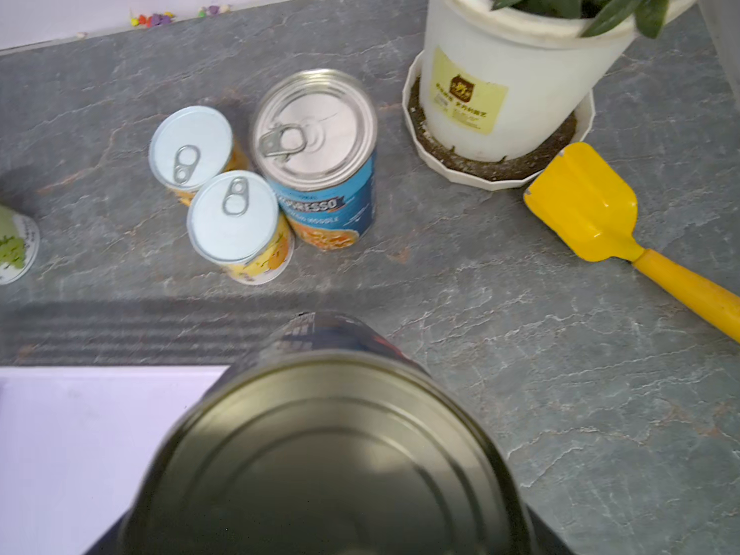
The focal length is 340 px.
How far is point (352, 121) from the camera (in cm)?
21.8
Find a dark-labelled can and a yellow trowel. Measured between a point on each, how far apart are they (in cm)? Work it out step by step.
Dark-labelled can: pixel (314, 125), depth ≈ 22.4 cm
Yellow trowel: pixel (580, 198), depth ≈ 28.3 cm
Gap in the image plane ≈ 22.4 cm
Depth gap = 28.3 - 22.4 = 5.9 cm
Distance = √(gap in the image plane² + depth gap²) = √(22.4² + 5.9²) = 23.2 cm
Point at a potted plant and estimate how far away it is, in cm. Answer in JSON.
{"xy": [517, 59], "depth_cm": 20.4}
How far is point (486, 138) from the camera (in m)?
0.279
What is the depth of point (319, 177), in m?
0.213
